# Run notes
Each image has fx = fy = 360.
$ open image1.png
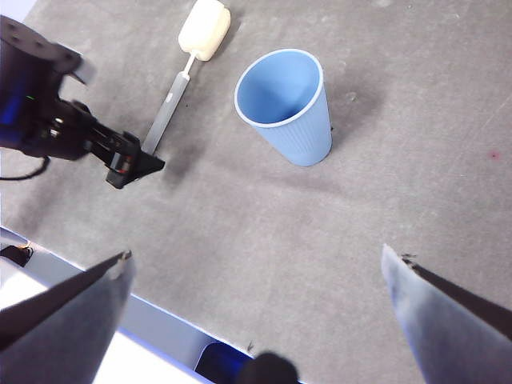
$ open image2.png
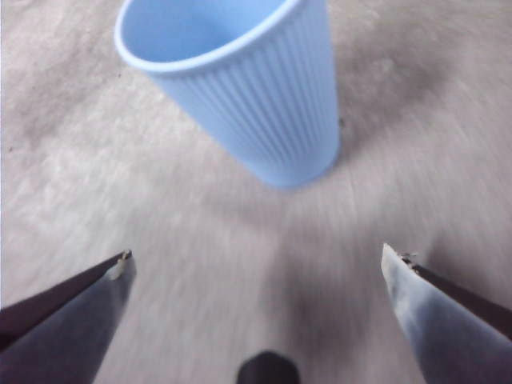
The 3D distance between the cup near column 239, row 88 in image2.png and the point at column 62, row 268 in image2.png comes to 18.7 cm.
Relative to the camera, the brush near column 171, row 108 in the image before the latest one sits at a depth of 50.9 cm.
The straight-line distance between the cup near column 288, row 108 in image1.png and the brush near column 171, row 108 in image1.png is 19.3 cm.
